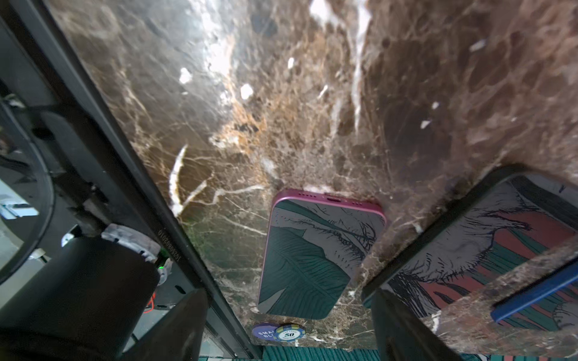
- the pink-framed phone at pixel (364, 208) along-axis offset from fingertips: 40 millimetres
- gripper tip distance to the pink phone at pixel (326, 229): 51 millimetres
- L/R of the pink-framed phone at pixel (364, 208) w.r.t. gripper: Right
- the pink-framed phone at pixel (364, 208) vertical displacement from gripper boresight, wrist camera: Up by 22 millimetres
